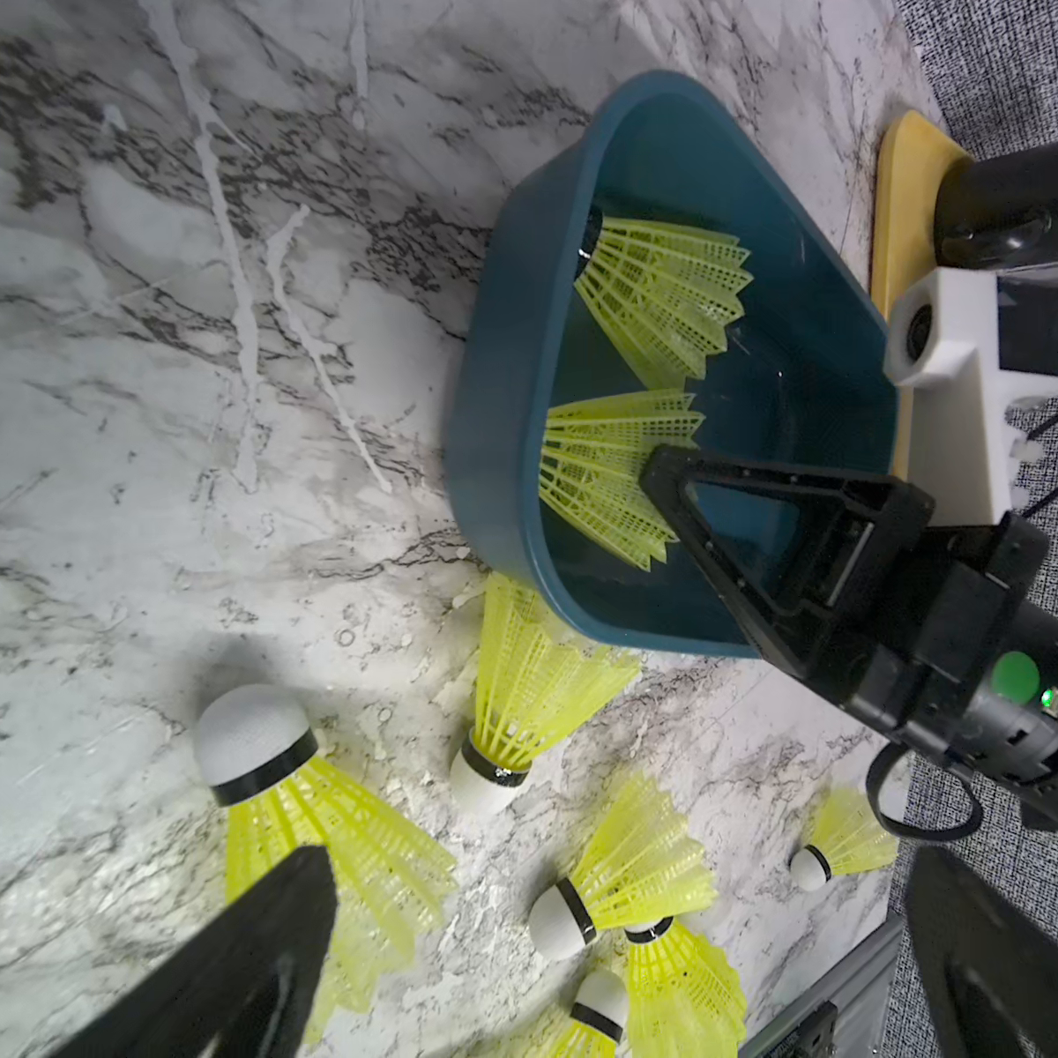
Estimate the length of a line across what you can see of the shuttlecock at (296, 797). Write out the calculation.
True size ≈ 7.9 cm
Edge pixels: (236, 688), (391, 970)
Size in the image = sqrt((391 - 236)^2 + (970 - 688)^2) = 322 px
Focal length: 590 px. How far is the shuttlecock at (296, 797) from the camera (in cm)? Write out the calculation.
Depth = focal length * true size / size in the image = 590 * 7.9 / 322 = 14.5 cm
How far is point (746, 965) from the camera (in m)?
0.423
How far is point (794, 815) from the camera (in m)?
0.451
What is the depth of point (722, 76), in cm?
28.0
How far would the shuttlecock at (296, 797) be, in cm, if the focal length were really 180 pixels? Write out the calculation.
Depth = focal length * true size / size in the image = 180 * 7.9 / 322 = 4.4 cm
